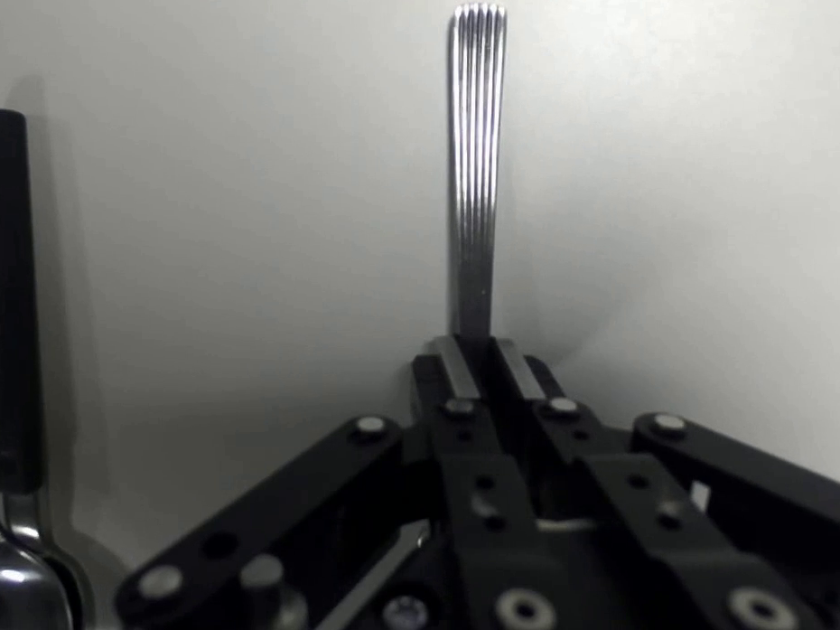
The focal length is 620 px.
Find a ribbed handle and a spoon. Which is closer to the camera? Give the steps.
Ribbed handle: at (476, 147), depth ~ 16.0 cm
Spoon: at (14, 597), depth ~ 18.8 cm
Comparison: 16.0 < 18.8
Closer: ribbed handle
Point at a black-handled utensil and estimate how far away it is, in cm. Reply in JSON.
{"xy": [8, 301], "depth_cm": 17.9}
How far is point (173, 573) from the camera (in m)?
0.084
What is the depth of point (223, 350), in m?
0.181
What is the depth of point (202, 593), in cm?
8.0
